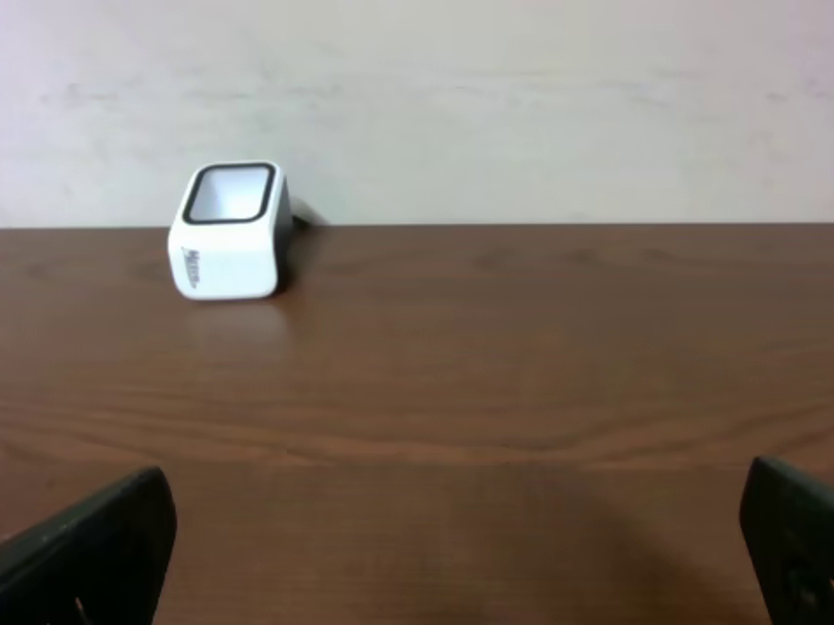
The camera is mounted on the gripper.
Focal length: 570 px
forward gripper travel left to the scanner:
36.6 centimeters
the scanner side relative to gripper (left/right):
Left
